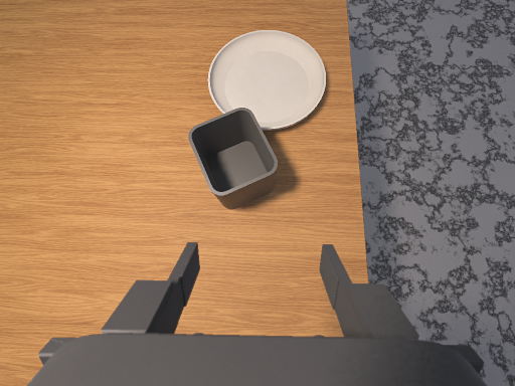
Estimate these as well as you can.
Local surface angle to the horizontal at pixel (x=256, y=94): 0°
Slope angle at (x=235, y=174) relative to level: 0°
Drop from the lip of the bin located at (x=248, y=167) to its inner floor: 4.5 in
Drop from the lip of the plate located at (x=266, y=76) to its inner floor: 1.1 in
